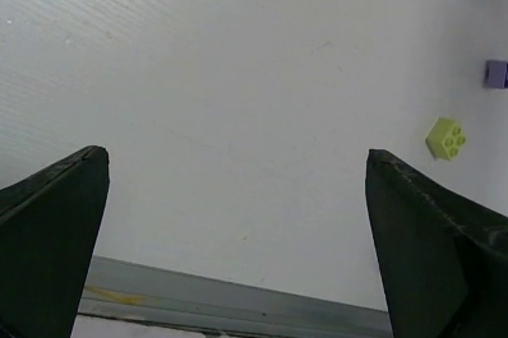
fingers to the pale yellow-green lego @ (444, 139) forward along the approach axis: 21.8 cm
the pale yellow-green lego @ (444, 139) left-right relation to gripper: right
